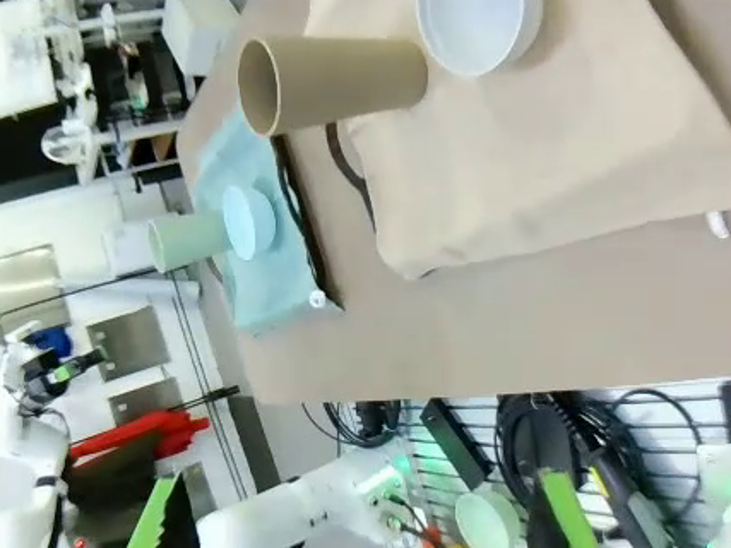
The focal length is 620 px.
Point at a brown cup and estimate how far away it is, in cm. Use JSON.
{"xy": [298, 81], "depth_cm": 47.2}
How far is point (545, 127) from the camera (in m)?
0.453
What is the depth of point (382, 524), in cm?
109.6
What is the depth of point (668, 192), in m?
0.383
